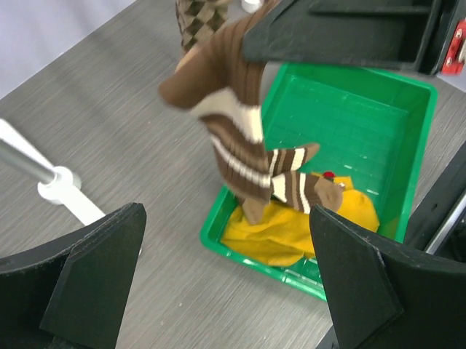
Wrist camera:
To push the green tray @ (368, 116) off the farther of the photo's left and right edges, which side of it do I poke, left or right?
A. right
B. left
A

To grab the brown-and-white striped sock @ (301, 190), should the gripper head left or right in the camera's view?
A. left
B. right
B

Is the brown-and-white striped sock @ (301, 190) in the direction the gripper goes when it moves right in the camera image?
A. yes
B. no
A

